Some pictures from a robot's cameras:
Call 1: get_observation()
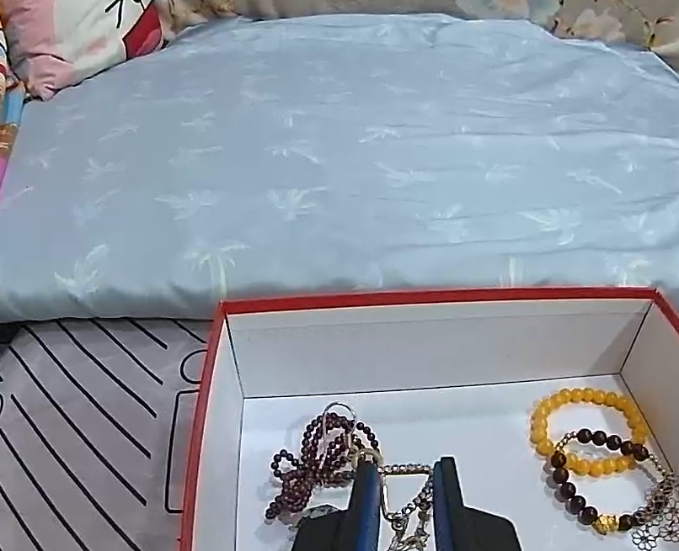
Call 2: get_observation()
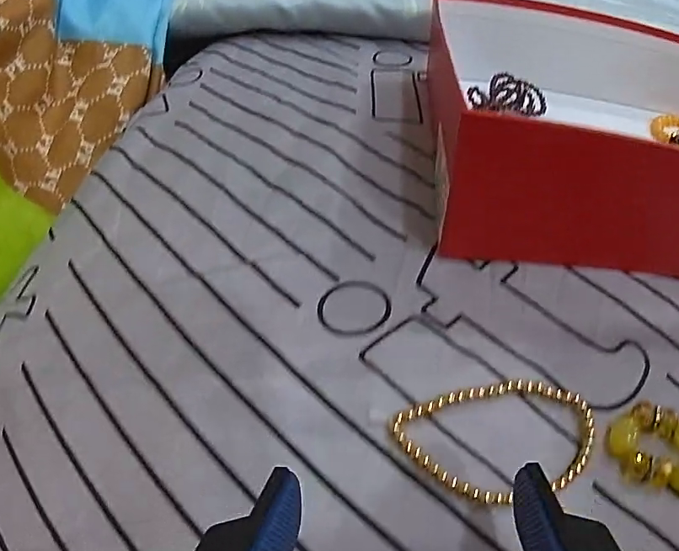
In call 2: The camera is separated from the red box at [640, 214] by 172 mm.
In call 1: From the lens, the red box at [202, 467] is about 169 mm away.
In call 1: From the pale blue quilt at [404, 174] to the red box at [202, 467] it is 296 mm.
